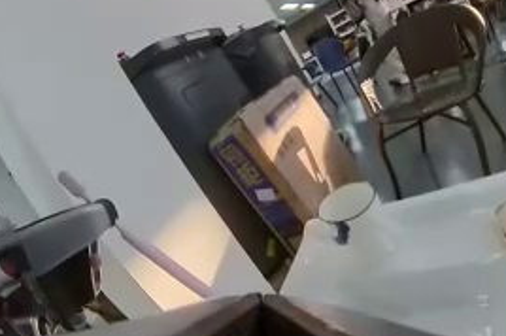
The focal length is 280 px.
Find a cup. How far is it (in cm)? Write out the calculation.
Pixel: (348, 204)
Opposite edges: (335, 235), (380, 212)
Size in the image = sqrt((380 - 335)^2 + (235 - 212)^2) = 51 px
Real size ≈ 5.9 cm
Distance = focal length * real size / size in the image = 280 * 5.9 / 51 = 32.4 cm
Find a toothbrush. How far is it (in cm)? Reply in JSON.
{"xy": [170, 267], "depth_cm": 49.3}
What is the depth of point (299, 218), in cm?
87.6
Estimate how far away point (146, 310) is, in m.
0.47
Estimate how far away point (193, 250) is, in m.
0.55
